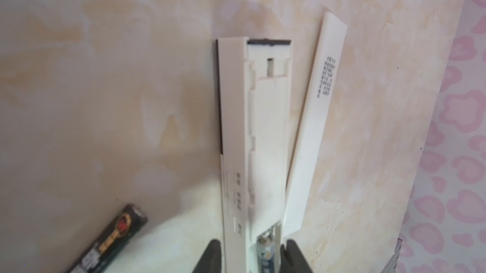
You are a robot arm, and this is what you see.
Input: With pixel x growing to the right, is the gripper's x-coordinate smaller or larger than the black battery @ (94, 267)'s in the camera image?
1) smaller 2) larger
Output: 2
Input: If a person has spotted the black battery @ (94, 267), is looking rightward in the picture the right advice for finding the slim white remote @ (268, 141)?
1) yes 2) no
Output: 1
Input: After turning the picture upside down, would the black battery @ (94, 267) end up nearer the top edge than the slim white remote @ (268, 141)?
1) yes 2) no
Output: 1
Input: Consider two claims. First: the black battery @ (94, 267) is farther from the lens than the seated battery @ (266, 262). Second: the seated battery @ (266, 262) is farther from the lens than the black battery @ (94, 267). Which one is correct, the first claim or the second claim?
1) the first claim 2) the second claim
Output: 2
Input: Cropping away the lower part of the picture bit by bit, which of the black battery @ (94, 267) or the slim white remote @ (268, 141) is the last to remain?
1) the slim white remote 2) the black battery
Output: 1
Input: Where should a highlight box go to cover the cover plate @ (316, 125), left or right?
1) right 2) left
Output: 1
